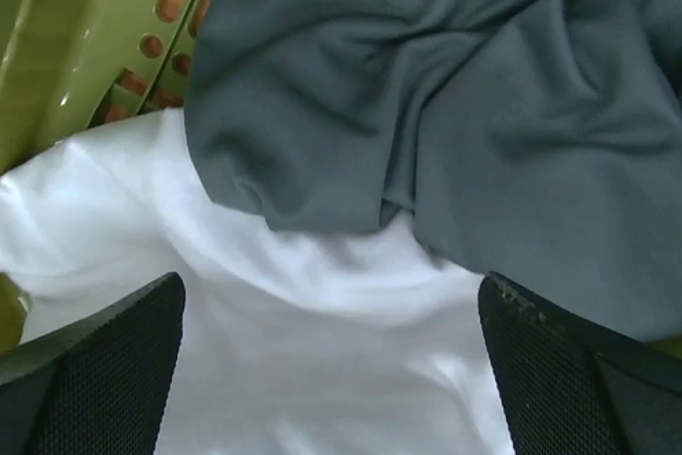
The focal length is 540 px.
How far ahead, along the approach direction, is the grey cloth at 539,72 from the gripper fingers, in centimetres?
6.3 cm
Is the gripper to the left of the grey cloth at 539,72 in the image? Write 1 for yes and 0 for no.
1
